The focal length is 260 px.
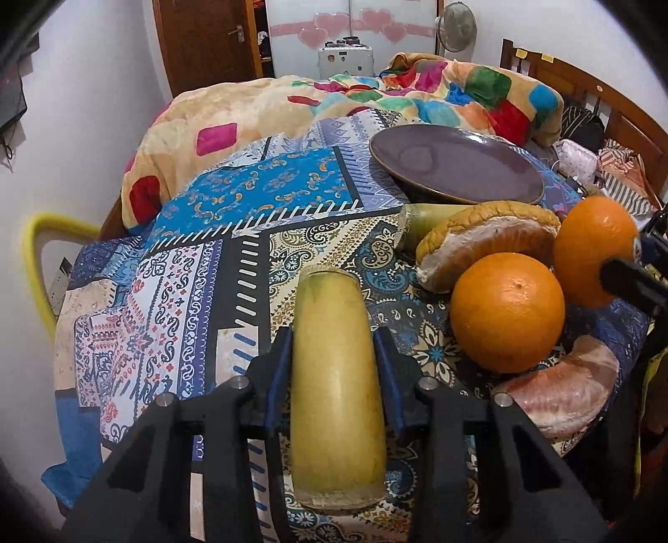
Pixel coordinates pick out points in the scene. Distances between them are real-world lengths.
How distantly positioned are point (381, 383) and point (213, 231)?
0.18 meters

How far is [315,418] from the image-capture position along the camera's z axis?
0.08m

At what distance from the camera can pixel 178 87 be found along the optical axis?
5.479 ft

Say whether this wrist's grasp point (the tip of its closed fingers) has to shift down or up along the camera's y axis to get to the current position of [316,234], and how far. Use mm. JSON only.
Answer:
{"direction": "up", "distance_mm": 61}

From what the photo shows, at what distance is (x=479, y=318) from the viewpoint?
9.4cm

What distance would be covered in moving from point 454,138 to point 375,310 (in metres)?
0.27

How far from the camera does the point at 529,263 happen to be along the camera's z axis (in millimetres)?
96

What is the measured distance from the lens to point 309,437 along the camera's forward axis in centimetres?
7.6

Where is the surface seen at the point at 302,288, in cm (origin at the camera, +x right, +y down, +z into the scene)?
(-1.6, 0.9, 12.7)

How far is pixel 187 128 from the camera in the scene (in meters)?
0.46

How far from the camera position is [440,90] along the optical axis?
0.65 m

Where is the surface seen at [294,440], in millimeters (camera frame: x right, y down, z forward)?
(-15, 63, 79)

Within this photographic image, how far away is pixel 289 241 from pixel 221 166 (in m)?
0.28

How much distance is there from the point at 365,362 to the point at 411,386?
0.081 ft

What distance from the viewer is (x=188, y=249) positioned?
0.630 feet

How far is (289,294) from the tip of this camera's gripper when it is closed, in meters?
0.04

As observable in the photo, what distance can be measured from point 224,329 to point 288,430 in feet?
0.23

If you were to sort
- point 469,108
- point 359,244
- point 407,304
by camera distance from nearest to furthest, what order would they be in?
point 407,304
point 359,244
point 469,108

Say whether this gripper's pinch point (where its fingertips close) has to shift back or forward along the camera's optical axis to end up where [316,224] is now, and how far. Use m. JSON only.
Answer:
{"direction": "forward", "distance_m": 0.066}

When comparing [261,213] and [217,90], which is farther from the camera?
[217,90]

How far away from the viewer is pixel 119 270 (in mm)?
331

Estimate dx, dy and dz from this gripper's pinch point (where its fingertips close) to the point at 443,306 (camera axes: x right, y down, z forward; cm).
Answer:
(6.5, -1.3, 1.1)

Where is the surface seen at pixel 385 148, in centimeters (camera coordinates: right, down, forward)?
(5.3, -12.7, 24.6)

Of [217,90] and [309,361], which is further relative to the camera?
[217,90]

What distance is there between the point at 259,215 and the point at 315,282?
112mm

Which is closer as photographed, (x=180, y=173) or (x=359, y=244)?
(x=359, y=244)

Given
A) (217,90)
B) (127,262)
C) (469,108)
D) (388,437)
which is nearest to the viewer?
(388,437)
